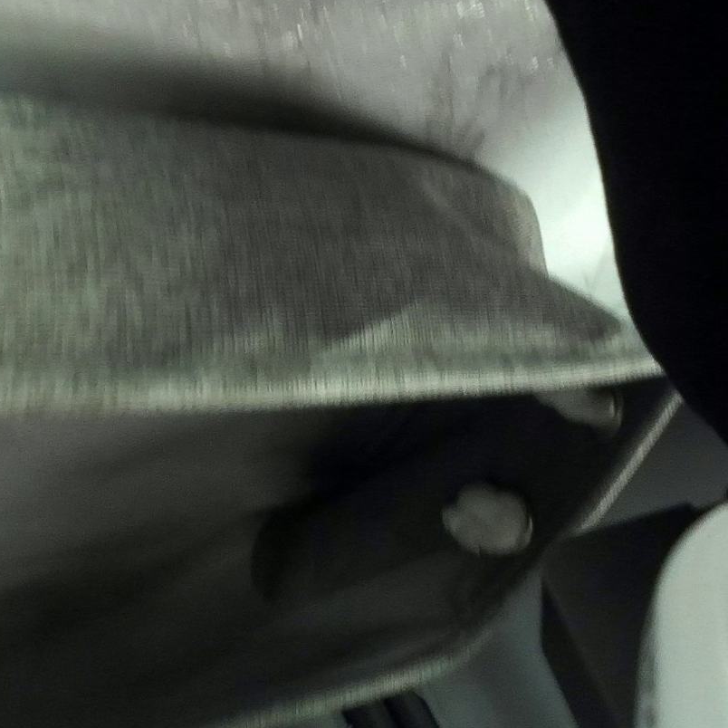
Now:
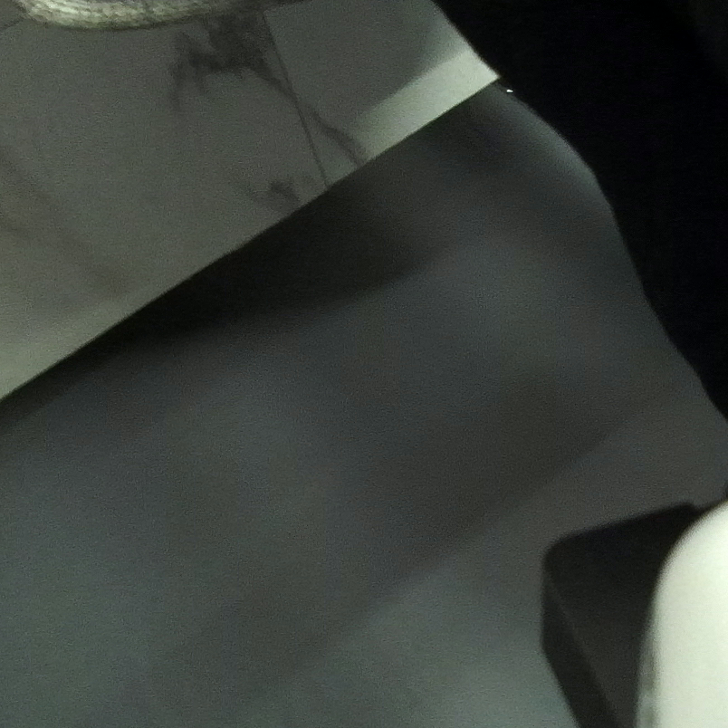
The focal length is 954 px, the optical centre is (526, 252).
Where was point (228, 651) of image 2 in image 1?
out of view
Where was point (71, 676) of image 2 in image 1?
out of view
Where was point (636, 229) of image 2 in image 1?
moved
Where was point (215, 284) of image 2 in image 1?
out of view
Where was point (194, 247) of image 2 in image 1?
out of view
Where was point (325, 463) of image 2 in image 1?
out of view
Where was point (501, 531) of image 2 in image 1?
out of view
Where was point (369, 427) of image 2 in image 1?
out of view
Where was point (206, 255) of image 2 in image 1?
out of view
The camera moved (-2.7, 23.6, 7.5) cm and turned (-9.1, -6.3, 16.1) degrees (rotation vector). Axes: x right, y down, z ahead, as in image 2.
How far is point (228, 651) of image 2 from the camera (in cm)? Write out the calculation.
Same point in image 1: out of view, so can't triangulate
Depth by eye ≈ 40.3 cm
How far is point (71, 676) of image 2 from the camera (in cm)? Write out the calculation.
Same point in image 1: out of view, so can't triangulate
Depth by eye ≈ 40.6 cm
